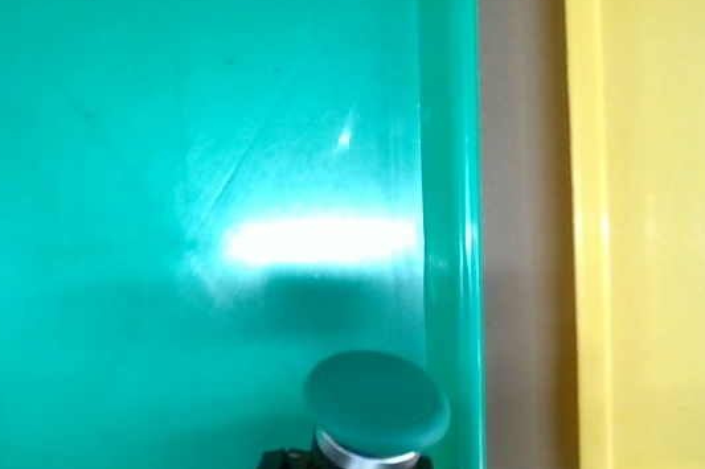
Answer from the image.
which one closer to camera, the yellow tray at pixel (699, 243) or the green-capped button at pixel (374, 410)?
A: the yellow tray
B: the green-capped button
B
camera to the green tray at pixel (156, 179) distance pls
A: 42.0 cm
B: 22.5 cm
B
open gripper how much for the green-capped button at pixel (374, 410)?
A: 3.7 cm
B: 7.0 cm
A
